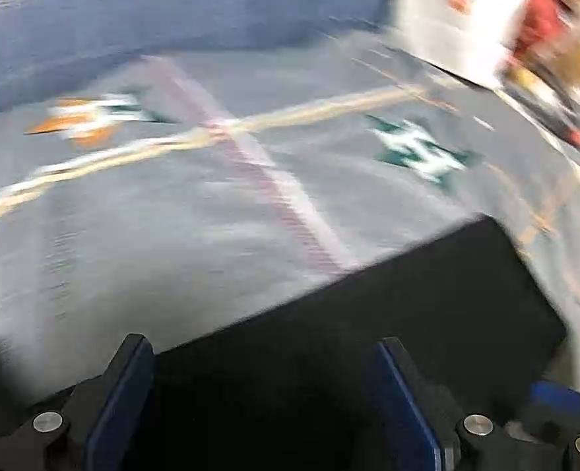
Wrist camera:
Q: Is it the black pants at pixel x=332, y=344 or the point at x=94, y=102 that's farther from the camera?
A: the point at x=94, y=102
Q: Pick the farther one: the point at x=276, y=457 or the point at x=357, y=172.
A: the point at x=357, y=172
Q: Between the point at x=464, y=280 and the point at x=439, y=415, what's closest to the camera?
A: the point at x=439, y=415
